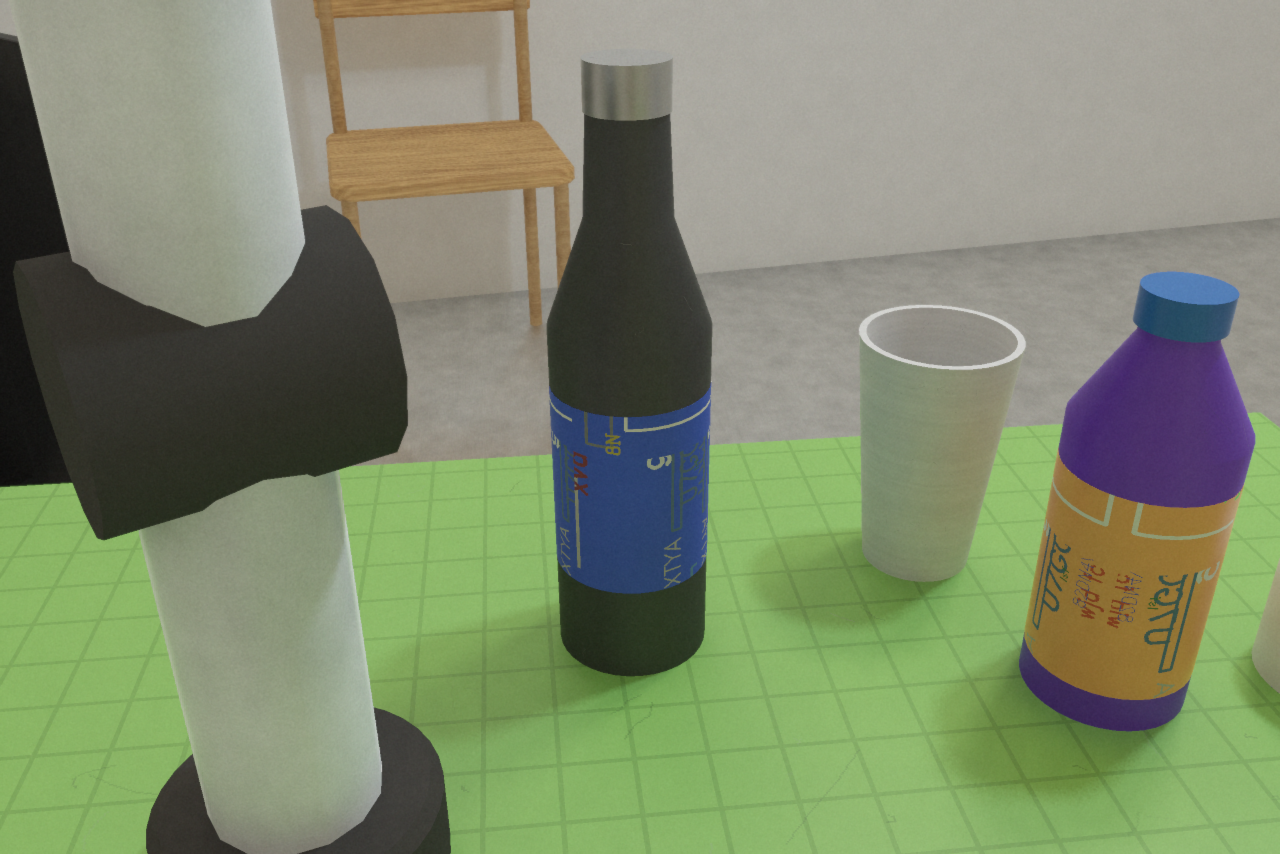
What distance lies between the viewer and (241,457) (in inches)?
10.66

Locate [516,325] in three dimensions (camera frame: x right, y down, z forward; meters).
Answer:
(-0.281, -0.231, 2.648)

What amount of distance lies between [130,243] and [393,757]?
0.628ft

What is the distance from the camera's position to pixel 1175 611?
1.328ft

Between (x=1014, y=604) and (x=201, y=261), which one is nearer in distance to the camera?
(x=201, y=261)

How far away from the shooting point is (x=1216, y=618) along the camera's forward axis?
489 mm

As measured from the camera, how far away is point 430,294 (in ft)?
9.14

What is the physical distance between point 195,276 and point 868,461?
319mm

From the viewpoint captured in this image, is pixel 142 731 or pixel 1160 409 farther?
pixel 142 731

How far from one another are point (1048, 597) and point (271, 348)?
297 millimetres

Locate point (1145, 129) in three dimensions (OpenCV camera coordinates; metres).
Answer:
(1.335, -0.786, 3.074)

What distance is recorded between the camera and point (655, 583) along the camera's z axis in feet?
1.44

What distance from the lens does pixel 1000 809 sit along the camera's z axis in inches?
15.61

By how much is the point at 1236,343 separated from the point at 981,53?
92.7 centimetres

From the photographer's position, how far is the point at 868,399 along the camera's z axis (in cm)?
48.7

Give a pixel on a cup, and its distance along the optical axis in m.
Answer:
(930, 432), 0.472 m

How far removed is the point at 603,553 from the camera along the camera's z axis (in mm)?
434

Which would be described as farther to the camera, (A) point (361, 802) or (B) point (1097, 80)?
(B) point (1097, 80)
